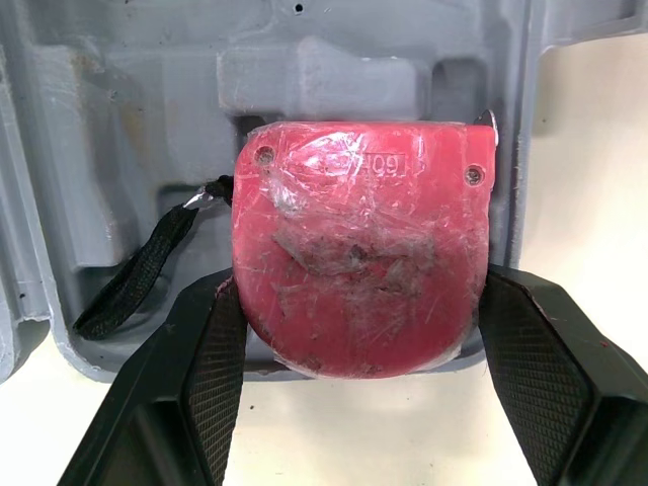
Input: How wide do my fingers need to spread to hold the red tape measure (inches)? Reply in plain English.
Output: To fit around the red tape measure, the fingers should spread 2.2 inches.
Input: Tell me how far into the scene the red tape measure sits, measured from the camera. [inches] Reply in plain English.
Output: The photo places the red tape measure at a depth of 3.3 inches.
